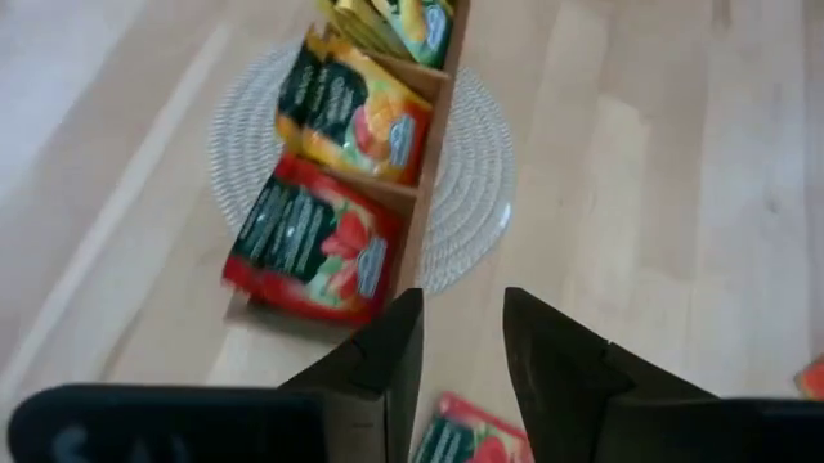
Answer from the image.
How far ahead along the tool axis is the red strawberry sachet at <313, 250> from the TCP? about 8.8 cm
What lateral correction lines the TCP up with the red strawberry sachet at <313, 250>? left 5.9 cm
